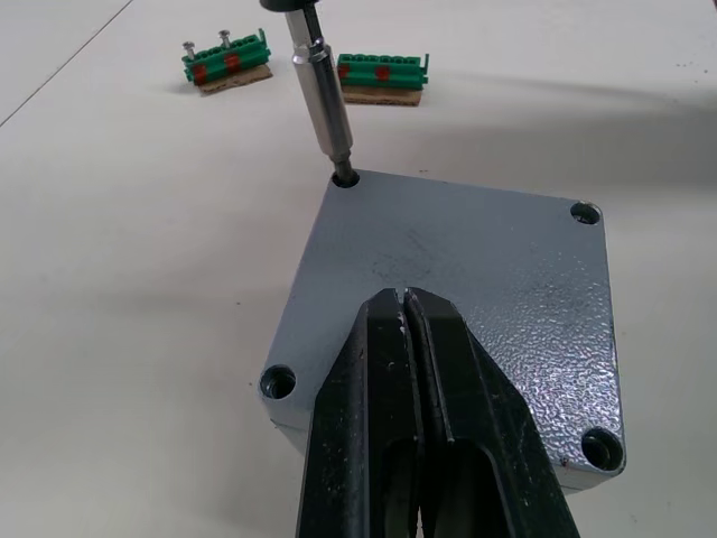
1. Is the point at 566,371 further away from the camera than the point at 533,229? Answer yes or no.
no
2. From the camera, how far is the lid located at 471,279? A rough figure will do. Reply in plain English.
The camera is 107 mm from the lid located at 471,279.
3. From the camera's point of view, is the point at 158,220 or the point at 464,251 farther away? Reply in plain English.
Looks like the point at 158,220.
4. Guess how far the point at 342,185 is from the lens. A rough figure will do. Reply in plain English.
Roughly 125 mm.
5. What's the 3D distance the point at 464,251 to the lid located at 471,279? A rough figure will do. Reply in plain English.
That's roughly 8 mm.
